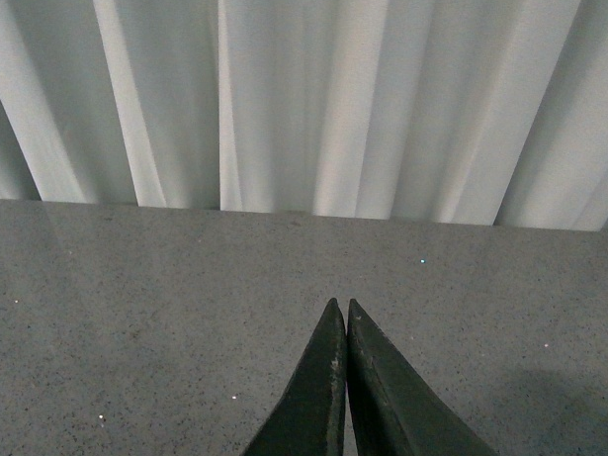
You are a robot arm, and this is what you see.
camera to the point at (x=364, y=348) distance pls
In inches, please. -> Roughly 3.1 inches from the viewpoint.
In this picture, how far from the camera is the point at (x=424, y=26)? In inches, please. -> Estimated at 18.4 inches.
Note to self: check how much farther the point at (x=198, y=15) is from the camera than the point at (x=490, y=383). In inches, please. -> Close to 4.7 inches.
how far is the point at (x=424, y=26) from the point at (x=490, y=383) in real life
In inches, please. -> The distance is about 15.8 inches.
does the camera sit more than 10 inches from the point at (x=547, y=82)
(yes/no) -> yes
